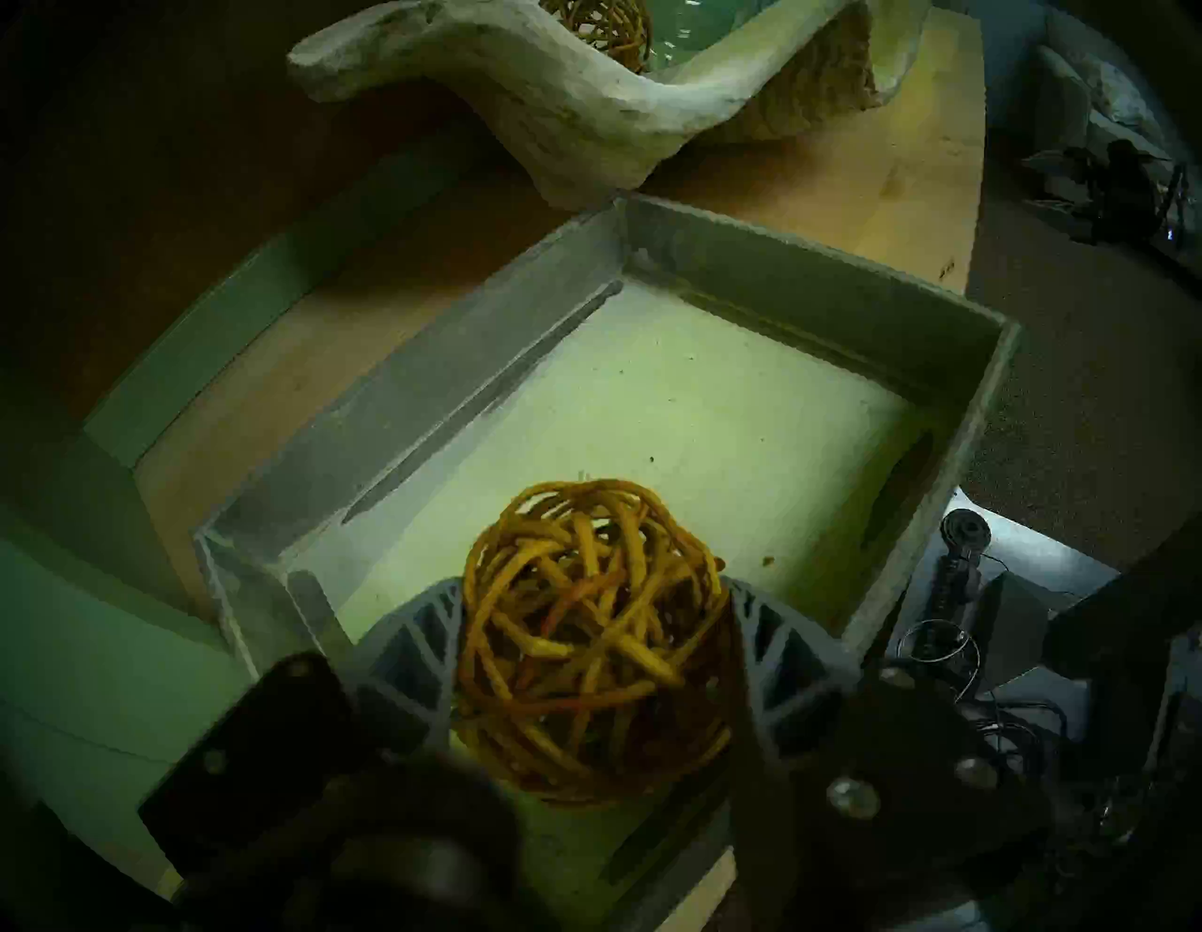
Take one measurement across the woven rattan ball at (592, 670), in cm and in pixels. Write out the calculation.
Real size ≈ 7.9 cm
Opposite edges: (590, 803), (596, 481)
Size in the image = sqrt((596 - 590)^2 + (803 - 481)^2) = 322 px
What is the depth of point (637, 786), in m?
0.097
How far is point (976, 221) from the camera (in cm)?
25.8
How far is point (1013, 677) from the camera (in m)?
0.597
